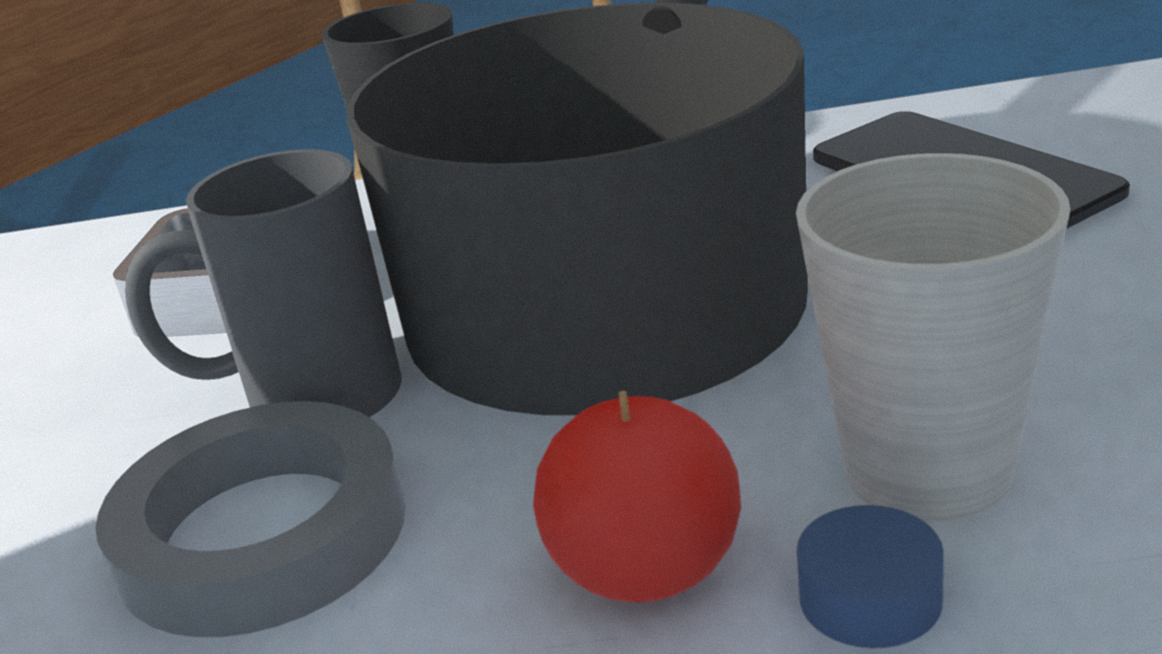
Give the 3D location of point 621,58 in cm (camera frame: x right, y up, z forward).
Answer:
(2.1, 13.7, 65.4)

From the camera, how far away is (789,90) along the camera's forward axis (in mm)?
516

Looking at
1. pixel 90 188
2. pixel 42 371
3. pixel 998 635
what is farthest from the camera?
pixel 90 188

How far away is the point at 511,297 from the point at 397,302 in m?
0.09

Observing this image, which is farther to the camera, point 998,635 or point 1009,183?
point 1009,183

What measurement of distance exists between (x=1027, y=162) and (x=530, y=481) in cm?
34.0

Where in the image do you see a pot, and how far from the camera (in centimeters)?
(594, 234), 49.0 centimeters

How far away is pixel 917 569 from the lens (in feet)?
1.31

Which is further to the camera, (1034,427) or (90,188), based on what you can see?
(90,188)

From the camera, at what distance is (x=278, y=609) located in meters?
0.44

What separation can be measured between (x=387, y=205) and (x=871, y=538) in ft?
0.79

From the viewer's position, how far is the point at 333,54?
0.66 metres

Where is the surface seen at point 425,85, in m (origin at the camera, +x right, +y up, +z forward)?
(-0.076, 0.118, 0.626)

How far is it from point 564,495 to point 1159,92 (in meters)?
0.52

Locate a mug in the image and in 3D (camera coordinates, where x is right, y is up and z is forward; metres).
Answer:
[281,283], at (-0.120, 0.017, 0.513)

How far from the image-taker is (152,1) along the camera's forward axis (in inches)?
136.65

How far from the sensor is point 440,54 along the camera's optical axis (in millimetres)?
629

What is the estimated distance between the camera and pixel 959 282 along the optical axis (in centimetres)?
38.8

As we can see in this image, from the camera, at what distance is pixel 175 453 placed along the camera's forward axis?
506mm
